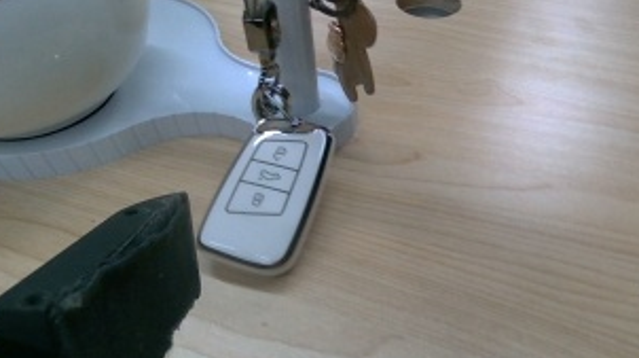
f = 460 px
Please work out how wide the key fob is.
Approx. 1.5 inches

Longest visible extent of the key fob?
Approx. 2.5 inches

How far off is the key fob from whoever took this picture?
Approx. 7.1 inches

